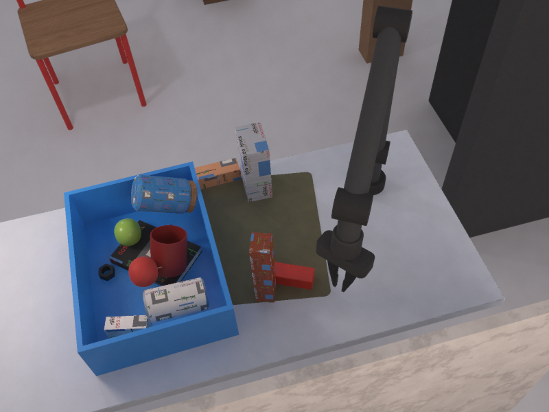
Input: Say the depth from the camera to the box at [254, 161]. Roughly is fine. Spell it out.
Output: Four feet
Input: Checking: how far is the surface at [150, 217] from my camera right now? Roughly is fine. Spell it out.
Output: Five feet
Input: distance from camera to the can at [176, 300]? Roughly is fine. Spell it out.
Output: Four feet
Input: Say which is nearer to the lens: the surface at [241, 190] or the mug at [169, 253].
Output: The mug at [169, 253]
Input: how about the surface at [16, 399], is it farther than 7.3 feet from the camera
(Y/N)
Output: N
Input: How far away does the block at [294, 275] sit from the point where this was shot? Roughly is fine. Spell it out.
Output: Four feet
